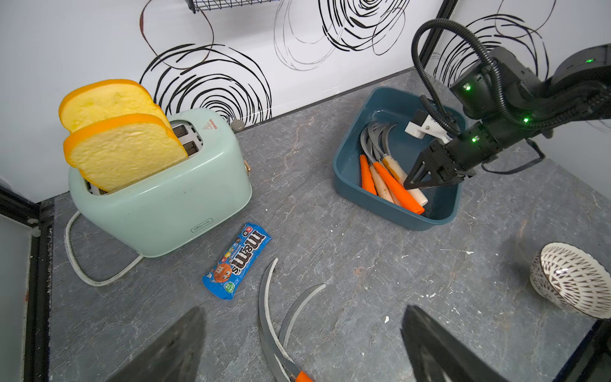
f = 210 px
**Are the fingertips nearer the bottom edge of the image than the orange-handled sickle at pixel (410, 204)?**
Yes.

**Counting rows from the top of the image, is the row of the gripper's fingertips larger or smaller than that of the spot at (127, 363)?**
Smaller.

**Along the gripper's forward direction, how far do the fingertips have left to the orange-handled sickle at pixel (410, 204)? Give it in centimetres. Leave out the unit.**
30.0

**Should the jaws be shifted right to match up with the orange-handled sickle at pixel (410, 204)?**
Yes.

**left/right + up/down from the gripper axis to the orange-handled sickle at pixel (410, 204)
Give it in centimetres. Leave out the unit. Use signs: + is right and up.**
[21.0, -12.1]

